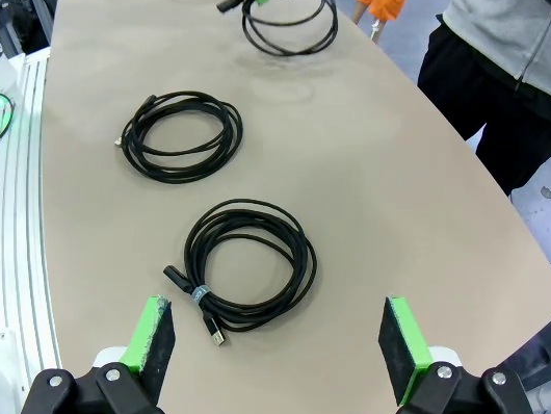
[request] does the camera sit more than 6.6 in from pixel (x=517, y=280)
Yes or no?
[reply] Yes
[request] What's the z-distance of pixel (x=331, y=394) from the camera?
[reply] Its depth is about 33.1 cm.
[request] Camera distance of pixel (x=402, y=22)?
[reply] Approximately 236.8 cm.
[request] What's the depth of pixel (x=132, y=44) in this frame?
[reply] About 63.0 cm.
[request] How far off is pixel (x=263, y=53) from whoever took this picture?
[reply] 60.8 cm or so.
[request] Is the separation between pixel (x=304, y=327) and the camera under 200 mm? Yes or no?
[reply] No
